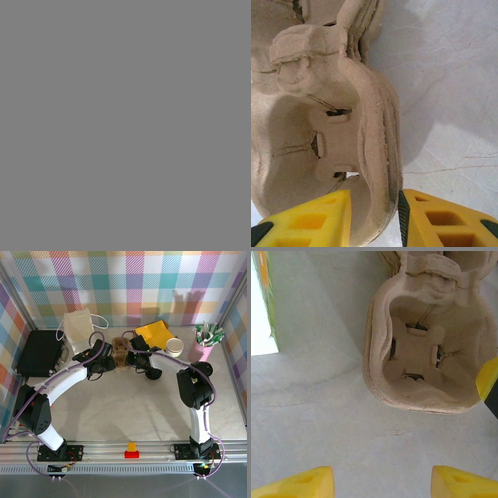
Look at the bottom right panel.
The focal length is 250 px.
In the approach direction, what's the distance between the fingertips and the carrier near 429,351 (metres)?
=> Ignoring sideways offset, the carrier near 429,351 is ahead of the fingertips along the approach axis by 0.164 m.
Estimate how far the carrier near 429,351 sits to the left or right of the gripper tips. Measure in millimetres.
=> To line the gripper up with the carrier near 429,351, it needs to move 47 mm right.
